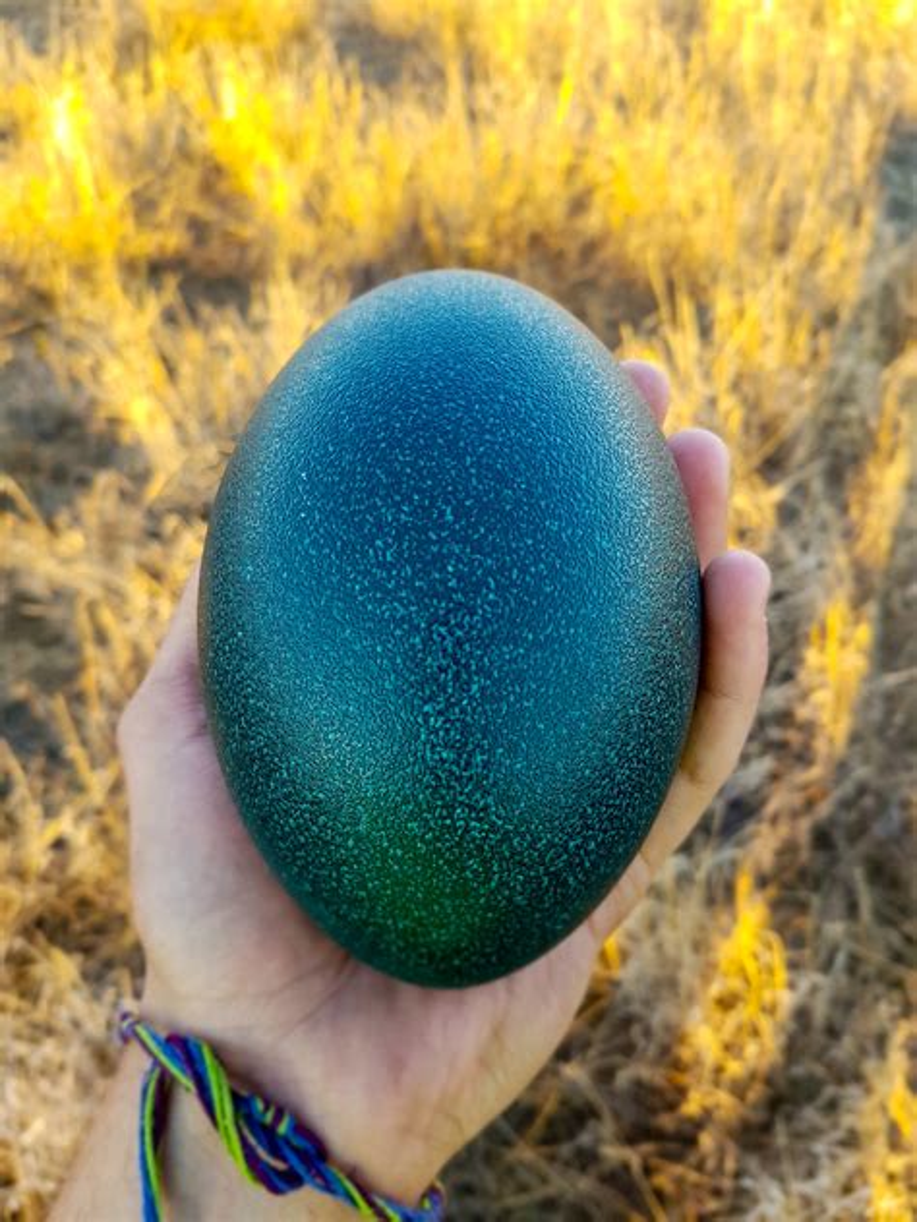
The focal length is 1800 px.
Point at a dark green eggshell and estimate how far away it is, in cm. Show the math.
Location: (449, 625)
Endpoints: (443, 985), (455, 271)
Size in pixels = sqrt((455 - 443)^2 + (985 - 271)^2) = 714 px
Physical size ≈ 12.8 cm
Distance from the camera = focal length * physical size / size in pixels = 1800 * 12.8 / 714 = 32.3 cm
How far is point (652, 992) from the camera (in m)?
0.44
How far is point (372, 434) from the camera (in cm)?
32.2
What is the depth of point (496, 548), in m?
0.31
